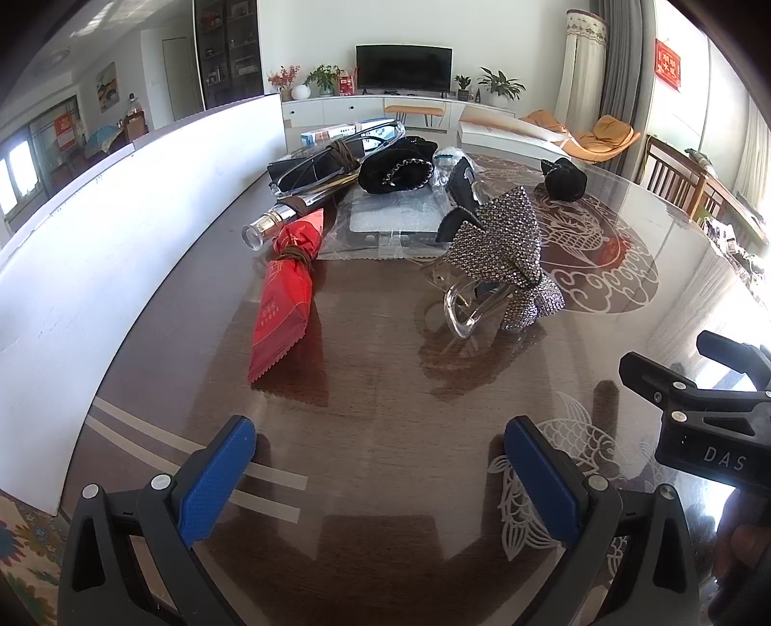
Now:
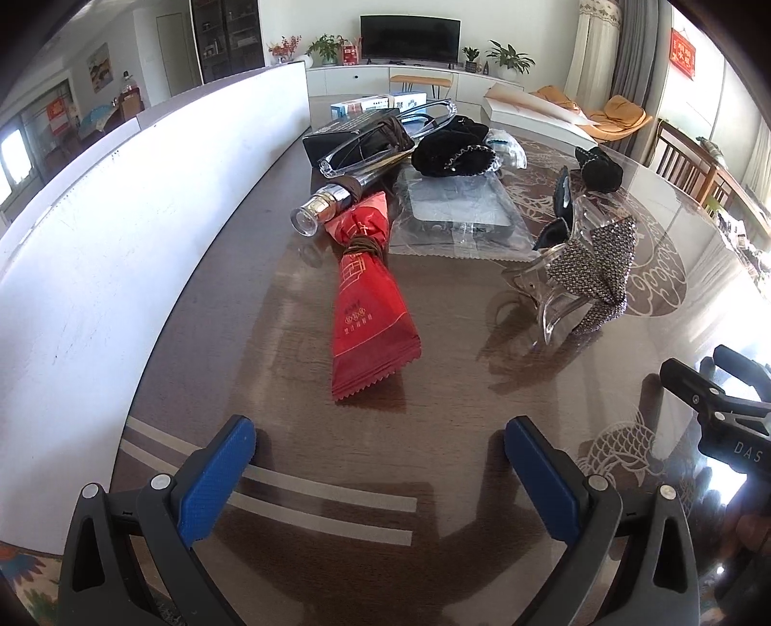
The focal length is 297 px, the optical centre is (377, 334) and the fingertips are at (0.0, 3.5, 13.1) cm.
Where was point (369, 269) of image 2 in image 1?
[286, 271]
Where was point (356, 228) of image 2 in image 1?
[288, 239]
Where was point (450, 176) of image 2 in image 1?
[393, 191]
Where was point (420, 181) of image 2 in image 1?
[366, 198]
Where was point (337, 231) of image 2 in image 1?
[275, 244]
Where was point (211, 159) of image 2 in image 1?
[183, 185]
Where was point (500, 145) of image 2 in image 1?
[447, 159]
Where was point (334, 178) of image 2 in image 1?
[282, 199]
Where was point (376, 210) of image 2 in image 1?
[309, 223]
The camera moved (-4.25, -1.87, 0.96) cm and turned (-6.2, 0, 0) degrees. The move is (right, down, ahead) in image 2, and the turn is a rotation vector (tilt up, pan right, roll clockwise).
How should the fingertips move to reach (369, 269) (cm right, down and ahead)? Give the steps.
Match in image 1: (286, 271)
Lens distortion: small
Without the rotation = (286, 271) rotated by (6.2, 0, 0) degrees = (283, 236)
Disparity in x = 283 - 369 = -86 px
Pixels from centre = 283 - 377 = -94 px
Depth = (focal length * move right - pixels from centre * move ahead) / disparity = (297 * (-4.25) - (-94) * 0.96) / (-86) = (-1262.25 - (-90.24)) / (-86) = -1172.01 / (-86) = 13.6 cm
Right of the camera = (x - centre x) * depth / focal length = (369 - 377) * 13.6 / 297 = -0.4 cm
Down from the camera = (y - centre y) * depth / focal length = (269 - 334) * 13.6 / 297 = -3.0 cm
From the fingertips = (right, down, depth) - fingertips = (-0.4, -3.0, 13.6) - (0.0, 3.5, 13.1) = (-0.4, -6.5, 0.5) cm
Between the fingers? no
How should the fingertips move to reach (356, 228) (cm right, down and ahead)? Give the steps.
Match in image 1: (288, 239)
Lens distortion: too large to triangulate
Depth by eye ~ 15.3 cm
Right of the camera ~ -1.1 cm
Down from the camera ~ -5.7 cm
From the fingertips = (right, down, depth) - fingertips = (-1.1, -5.7, 15.3) - (0.0, 3.5, 13.1) = (-1.1, -9.2, 2.2) cm
Between the fingers? no
